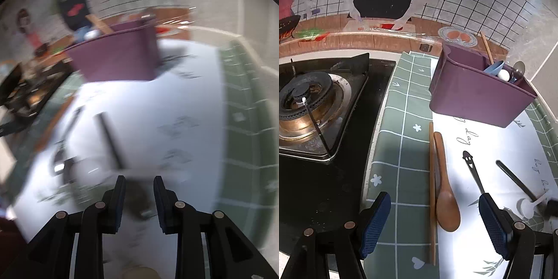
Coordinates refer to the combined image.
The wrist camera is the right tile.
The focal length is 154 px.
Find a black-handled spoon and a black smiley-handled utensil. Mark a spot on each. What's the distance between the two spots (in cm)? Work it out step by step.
Black-handled spoon: at (518, 182), depth ≈ 24.0 cm
Black smiley-handled utensil: at (473, 169), depth ≈ 22.5 cm
Gap in the image plane ≈ 9.4 cm
Depth gap = 24.0 − 22.5 = 1.5 cm
Straight-line distance = √(gap in the image plane² + depth gap²) = √(9.4² + 1.5²) = 9.5 cm
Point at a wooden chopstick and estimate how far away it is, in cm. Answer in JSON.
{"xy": [432, 184], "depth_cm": 19.1}
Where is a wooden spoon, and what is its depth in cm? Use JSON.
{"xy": [446, 199], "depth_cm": 18.0}
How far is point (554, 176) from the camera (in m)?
0.288
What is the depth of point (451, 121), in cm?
26.7
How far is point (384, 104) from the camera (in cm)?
23.6
